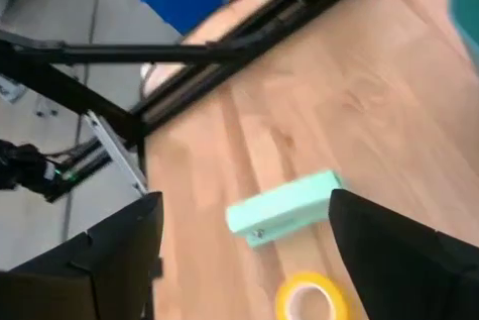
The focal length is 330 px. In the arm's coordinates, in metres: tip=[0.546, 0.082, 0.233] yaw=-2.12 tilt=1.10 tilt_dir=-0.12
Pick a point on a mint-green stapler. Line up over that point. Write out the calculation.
Mint-green stapler: pixel (282, 211)
Spot straight below the gripper: (410, 295)
Error right in the picture ≈ -0.076 m
Error up in the picture ≈ 0.073 m
Picture right, in the arm's axes = (cos(yaw), sin(yaw)) = (cos(-2.12), sin(-2.12)) = (-0.522, -0.853)
Picture up, in the arm's axes = (-sin(yaw), cos(yaw)) = (0.853, -0.522)
Move = error right · picture right + error up · picture up = -0.076 · (-0.522, -0.853) + 0.073 · (0.853, -0.522) = (0.102, 0.027) m
New position = tip + move = (0.546, 0.082) + (0.102, 0.027) = (0.648, 0.109) m
Length of the move = √(0.102² + 0.027²) = 0.106 m
Lined up to begin with (within 0.02 m)? 0.106 ≥ 0.02, so no
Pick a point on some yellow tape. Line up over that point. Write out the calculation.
Yellow tape: pixel (309, 302)
Spot straight below the gripper: (410, 295)
Error right in the picture ≈ -0.079 m
Error up in the picture ≈ -0.001 m
Picture right, in the arm's axes = (cos(yaw), sin(yaw)) = (cos(-2.12), sin(-2.12)) = (-0.522, -0.853)
Picture up, in the arm's axes = (-sin(yaw), cos(yaw)) = (0.853, -0.522)
Move = error right · picture right + error up · picture up = -0.079 · (-0.522, -0.853) + (-0.001) · (0.853, -0.522) = (0.040, 0.068) m
New position = tip + move = (0.546, 0.082) + (0.040, 0.068) = (0.586, 0.150) m
Length of the move = √(0.040² + 0.068²) = 0.079 m
Lined up to begin with (within 0.02 m)? 0.079 ≥ 0.02, so no
